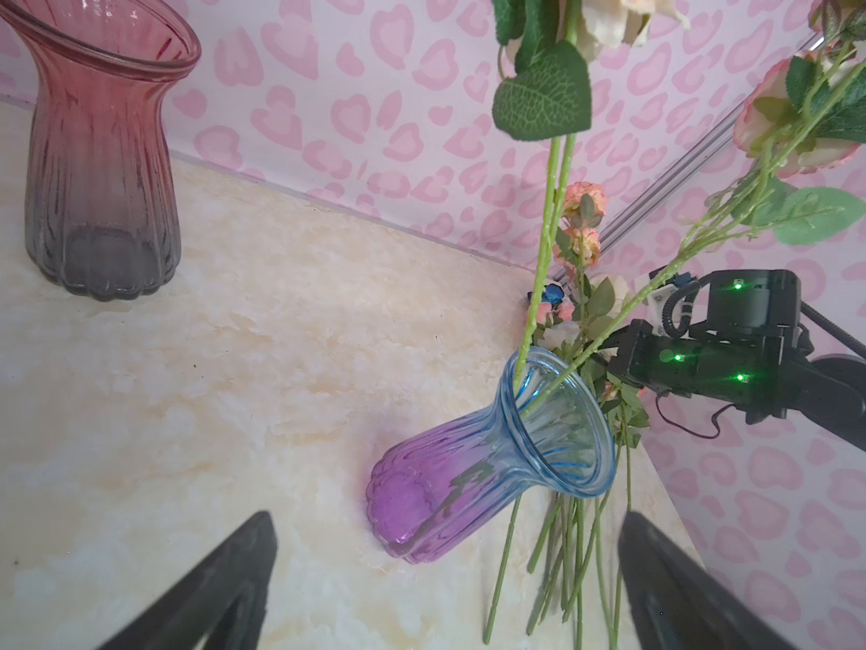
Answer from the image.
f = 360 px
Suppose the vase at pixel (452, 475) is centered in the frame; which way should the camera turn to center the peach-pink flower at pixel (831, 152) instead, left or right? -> Right
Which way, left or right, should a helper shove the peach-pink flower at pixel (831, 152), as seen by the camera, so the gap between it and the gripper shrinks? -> Left
